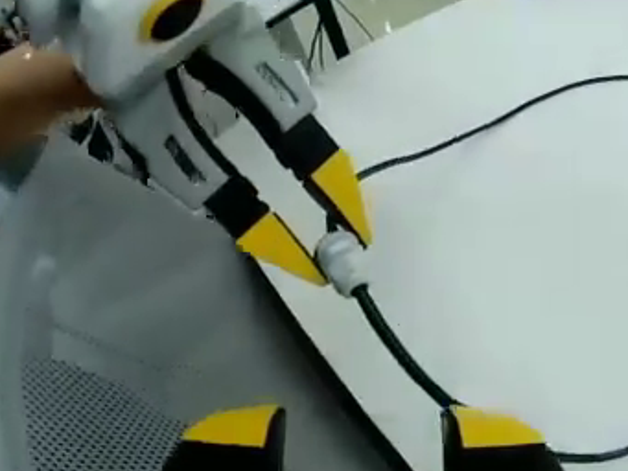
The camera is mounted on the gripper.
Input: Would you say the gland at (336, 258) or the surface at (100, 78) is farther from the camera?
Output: The gland at (336, 258)
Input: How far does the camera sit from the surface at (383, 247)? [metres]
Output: 0.351 m
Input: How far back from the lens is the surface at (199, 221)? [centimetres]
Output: 41.7 cm
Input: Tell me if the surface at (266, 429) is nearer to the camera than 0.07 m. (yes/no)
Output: No
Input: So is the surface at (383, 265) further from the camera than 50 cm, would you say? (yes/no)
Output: No
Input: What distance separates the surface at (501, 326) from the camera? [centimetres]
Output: 26.3 cm
